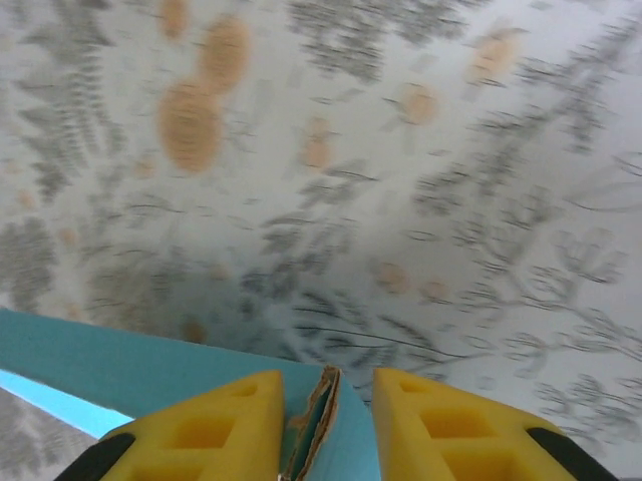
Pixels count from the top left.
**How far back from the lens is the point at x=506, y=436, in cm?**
6.1 cm

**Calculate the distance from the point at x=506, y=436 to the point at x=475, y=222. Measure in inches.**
3.7 in

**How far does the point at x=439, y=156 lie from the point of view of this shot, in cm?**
14.5 cm

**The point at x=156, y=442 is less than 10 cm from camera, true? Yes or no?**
yes

